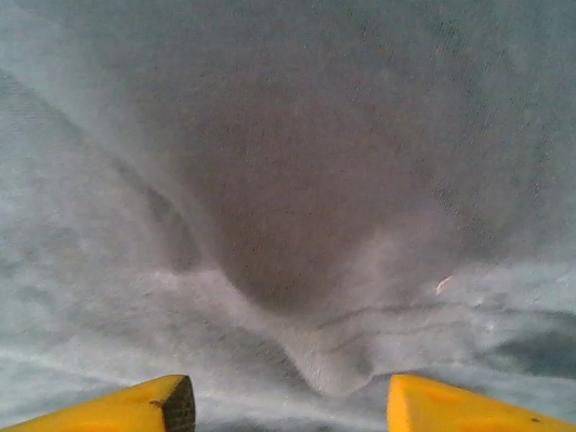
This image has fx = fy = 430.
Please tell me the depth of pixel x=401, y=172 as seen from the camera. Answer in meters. 0.104 meters
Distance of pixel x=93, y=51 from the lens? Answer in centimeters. 8.9 centimeters
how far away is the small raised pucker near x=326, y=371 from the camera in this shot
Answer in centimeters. 13.1 centimeters
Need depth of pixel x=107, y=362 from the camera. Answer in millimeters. 126 millimeters
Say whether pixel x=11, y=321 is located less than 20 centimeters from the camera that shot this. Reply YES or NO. YES
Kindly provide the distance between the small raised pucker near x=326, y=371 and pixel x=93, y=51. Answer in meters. 0.107 meters
